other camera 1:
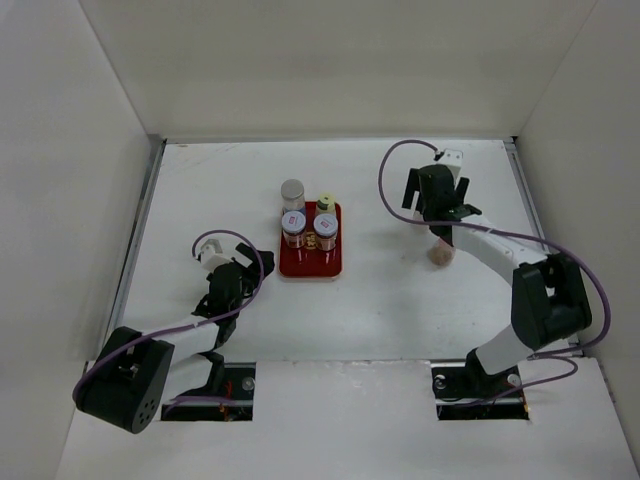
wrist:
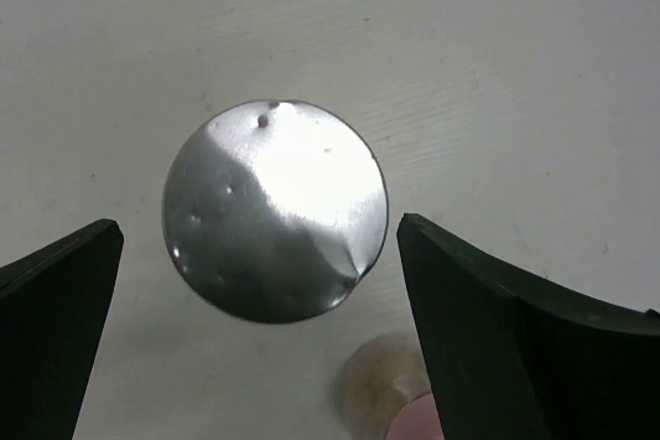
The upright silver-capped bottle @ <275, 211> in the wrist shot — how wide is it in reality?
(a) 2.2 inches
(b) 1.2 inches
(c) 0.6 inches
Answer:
a
